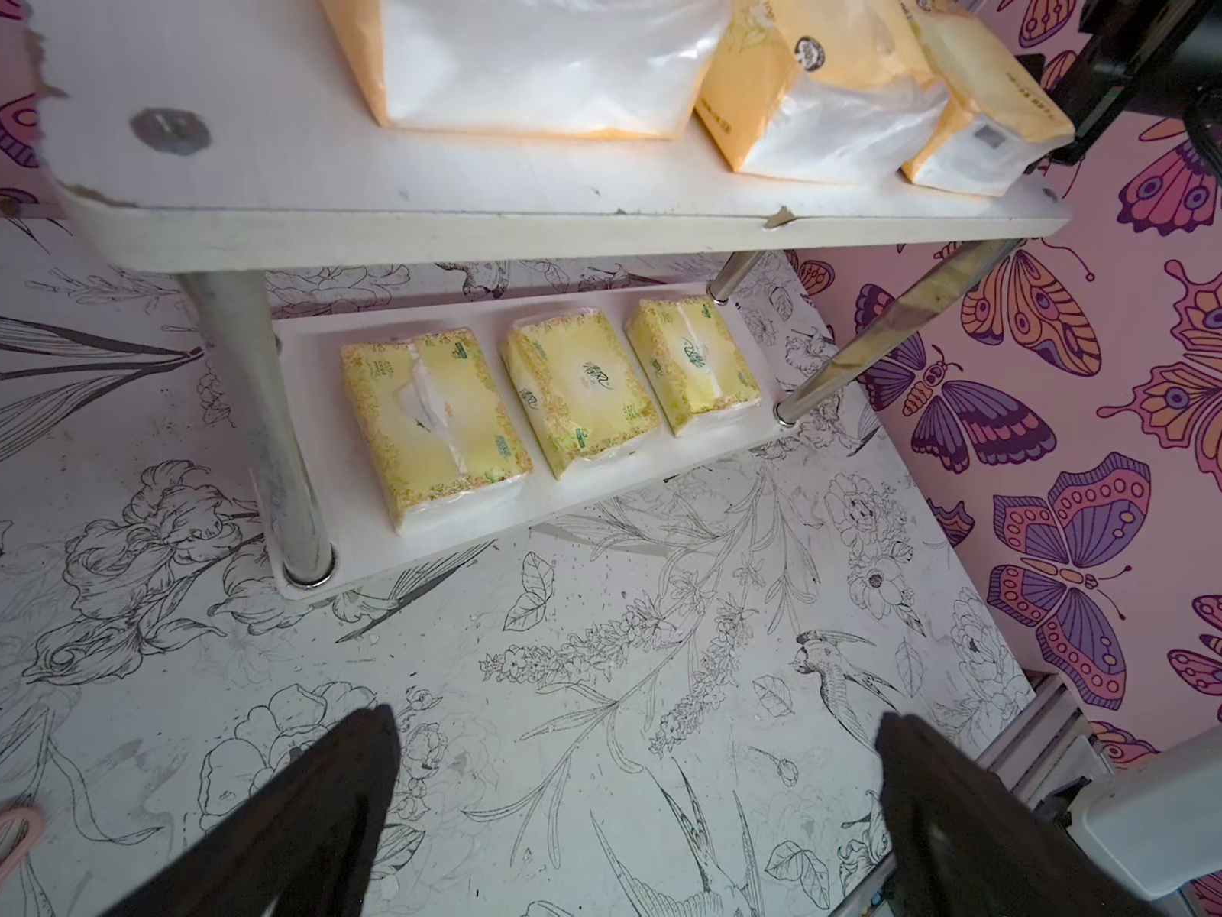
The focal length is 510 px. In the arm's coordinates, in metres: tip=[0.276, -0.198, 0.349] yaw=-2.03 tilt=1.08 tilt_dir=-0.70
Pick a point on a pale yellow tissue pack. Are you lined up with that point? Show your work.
Pale yellow tissue pack: pixel (436, 425)
Where the gripper would land if lowered vertically: (441, 780)
Error right in the image ≈ -0.052 m
Error up in the image ≈ 0.189 m
Image right, in the arm's axes = (cos(yaw), sin(yaw)) = (cos(-2.03), sin(-2.03)) = (-0.443, -0.896)
Image up, in the arm's axes = (-sin(yaw), cos(yaw)) = (0.896, -0.443)
Move = error right * image right + error up * image up = -0.052 * (-0.443, -0.896) + 0.189 * (0.896, -0.443) = (0.192, -0.037) m
Goal = tip + move = (0.276, -0.198) + (0.192, -0.037) = (0.468, -0.235) m
Distance to move = sqrt(0.192^2 + (-0.037)^2) = 0.196 m
Lined up (within 0.02 m)? 0.196 >= 0.02, so no
